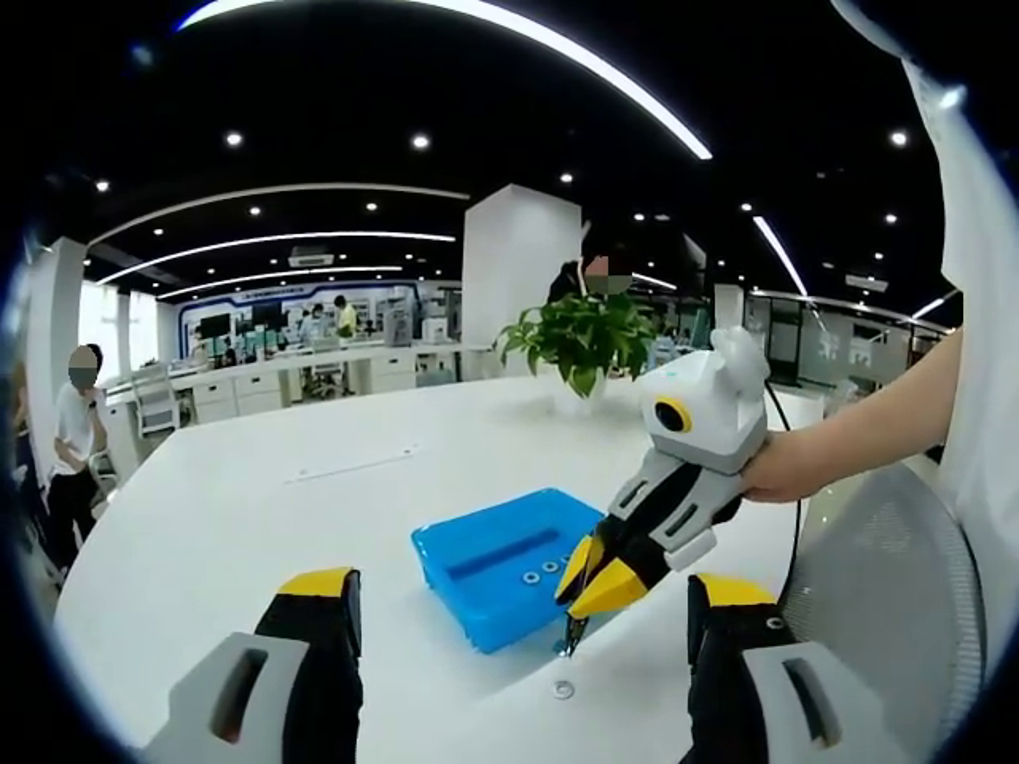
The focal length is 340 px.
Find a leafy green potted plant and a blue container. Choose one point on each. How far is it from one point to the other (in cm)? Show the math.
Leafy green potted plant: at (589, 335), depth ≈ 70.0 cm
Blue container: at (483, 556), depth ≈ 30.9 cm
Gap across the image ≈ 35.5 cm
Depth gap = 70.0 − 30.9 = 39.1 cm
Total distance = √(gap across the image² + depth gap²) = √(35.5² + 39.1²) = 52.8 cm
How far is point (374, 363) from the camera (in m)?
2.396
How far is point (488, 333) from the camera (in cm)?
313.4
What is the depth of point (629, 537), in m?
0.195
